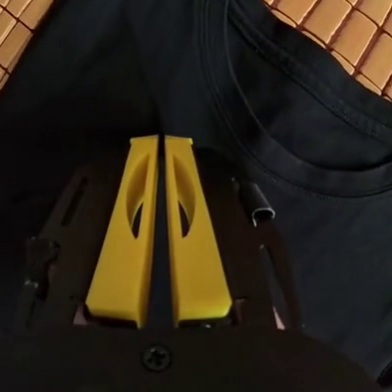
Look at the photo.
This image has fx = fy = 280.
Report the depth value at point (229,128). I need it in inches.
I'd estimate 5.4 in.
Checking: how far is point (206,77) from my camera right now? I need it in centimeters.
I'd estimate 13.4 cm.
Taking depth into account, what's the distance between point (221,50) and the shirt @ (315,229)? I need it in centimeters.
About 10.3 cm.
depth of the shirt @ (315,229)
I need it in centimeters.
Around 13.8 cm.
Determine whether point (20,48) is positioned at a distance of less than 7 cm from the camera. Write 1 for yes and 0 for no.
0
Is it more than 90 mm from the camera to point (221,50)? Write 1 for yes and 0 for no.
1
